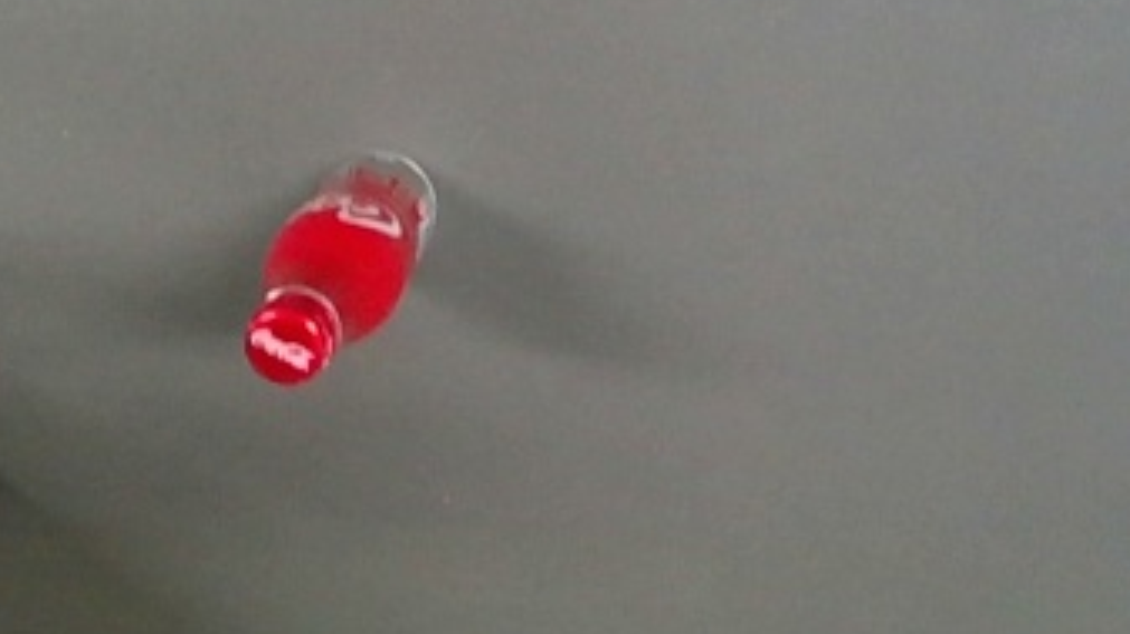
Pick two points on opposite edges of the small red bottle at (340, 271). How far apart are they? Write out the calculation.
Actual span ≈ 5.1 cm
Endpoints: (286, 222), (388, 315)
Span in the image = √((388 − 286)² + (315 − 222)²) = 138 px
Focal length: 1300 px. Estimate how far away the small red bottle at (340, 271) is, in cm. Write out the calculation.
Distance = focal length × actual span ÷ span in the image = 1300 × 5.1 ÷ 138 = 48.0 cm
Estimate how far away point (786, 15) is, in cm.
56.7
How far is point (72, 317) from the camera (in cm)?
61.8
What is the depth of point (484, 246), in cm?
60.2
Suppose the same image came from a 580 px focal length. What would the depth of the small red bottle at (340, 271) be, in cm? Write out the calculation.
Distance = focal length × actual span ÷ span in the image = 580 × 5.1 ÷ 138 = 21.4 cm
